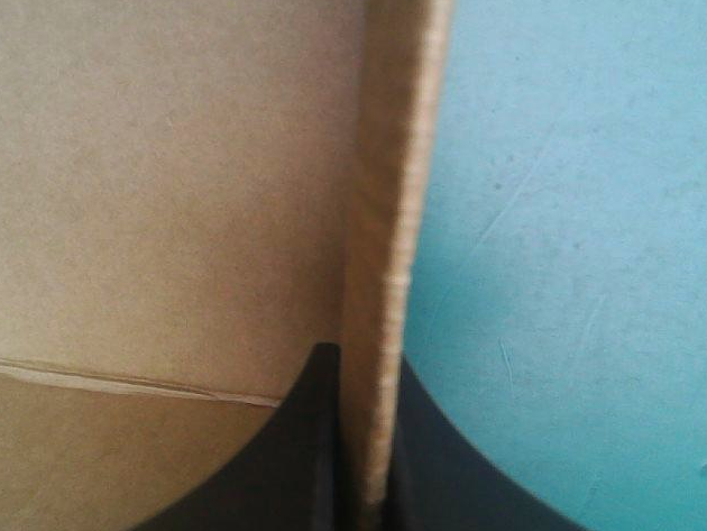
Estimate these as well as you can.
* **the box near (173,163) observed depth:** 171mm.
* **depth to pixel (84,304):** 181mm.
* **measured distance the box near (173,163) to pixel (138,321):** 53mm.
* **pixel (478,249) range from camera:** 177mm.
* **pixel (225,240) distance to camera:** 174mm.
* **depth at pixel (523,103):** 169mm.
